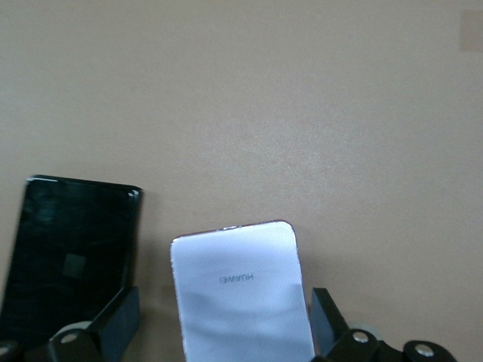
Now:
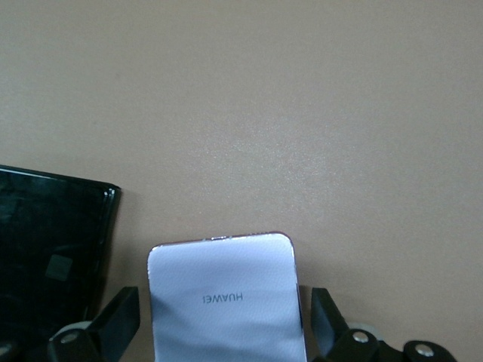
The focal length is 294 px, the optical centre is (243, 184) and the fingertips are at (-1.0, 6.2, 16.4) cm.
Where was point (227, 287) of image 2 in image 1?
[239, 269]
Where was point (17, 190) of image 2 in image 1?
[56, 196]
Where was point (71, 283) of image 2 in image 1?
[107, 272]
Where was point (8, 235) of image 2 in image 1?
[51, 234]
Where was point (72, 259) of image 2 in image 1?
[106, 253]
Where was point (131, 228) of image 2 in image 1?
[154, 224]
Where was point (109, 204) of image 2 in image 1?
[134, 204]
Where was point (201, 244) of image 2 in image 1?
[215, 234]
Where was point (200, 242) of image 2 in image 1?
[214, 232]
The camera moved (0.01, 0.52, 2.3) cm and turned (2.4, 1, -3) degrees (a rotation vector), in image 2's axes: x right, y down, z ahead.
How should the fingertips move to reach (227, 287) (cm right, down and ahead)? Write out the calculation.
In image 1: (239, 269)
Lens distortion: small
Corrected for the turn = (239, 269) rotated by (-2.4, -1, 3) degrees = (229, 282)
Disparity in y = 282 - 287 = -5 px, too small to triangulate
Depth ~ 14.2 cm
Right of the camera = (x - centre x) * depth / focal length = (227 - 243) * 14.2 / 294 = -0.8 cm
Down from the camera = (y - centre y) * depth / focal length = (287 - 184) * 14.2 / 294 = 5.0 cm
From the fingertips = (right, down, depth) - fingertips = (-0.8, 5.0, 14.2) - (-1.0, 6.2, 16.4) = (0.2, -1.2, -2.2) cm
Between the fingers? maybe
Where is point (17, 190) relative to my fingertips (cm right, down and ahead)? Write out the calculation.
In image 1: (56, 196)
Lens distortion: small
Corrected for the turn = (56, 196) rotated by (-2.4, -1, 3) degrees = (48, 198)
Disparity in x = 48 - 17 = 31 px
Pixels from centre = 48 - 243 = -195 px
Depth = (focal length * move right - pixels from centre * move ahead) / disparity = (294 * 0.01 - (-195) * 2.3) / 31 = (2.94 - (-448.5)) / 31 = 451.44 / 31 = 14.6 cm
Right of the camera ~ -11.4 cm
Down from the camera ~ 0.3 cm
From the fingertips = (right, down, depth) - fingertips = (-11.4, 0.3, 14.6) - (-1.0, 6.2, 16.4) = (-10.4, -5.9, -1.8) cm
Between the fingers? no
